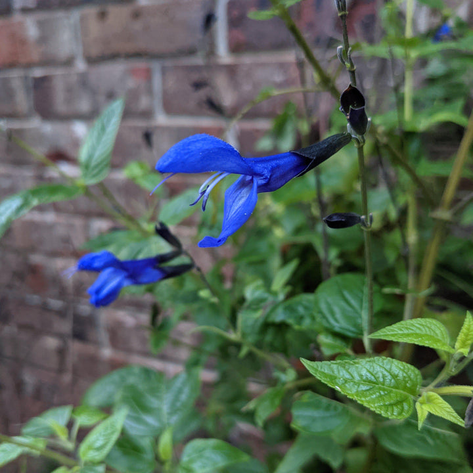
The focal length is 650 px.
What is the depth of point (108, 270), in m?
0.214
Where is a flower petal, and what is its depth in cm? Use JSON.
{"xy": [202, 157], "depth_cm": 15.2}
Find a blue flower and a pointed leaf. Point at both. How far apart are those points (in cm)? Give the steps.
Blue flower: pixel (247, 170), depth ~ 15.0 cm
Pointed leaf: pixel (372, 383), depth ~ 14.7 cm
Offset in the image plane ~ 5.6 cm
Depth offset = 15.0 - 14.7 = 0.3 cm
Distance = sqrt(offset in the image plane**2 + depth offset**2) = sqrt(5.6**2 + 0.3**2) = 5.6 cm
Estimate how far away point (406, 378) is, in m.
0.150
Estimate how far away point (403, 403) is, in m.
0.149
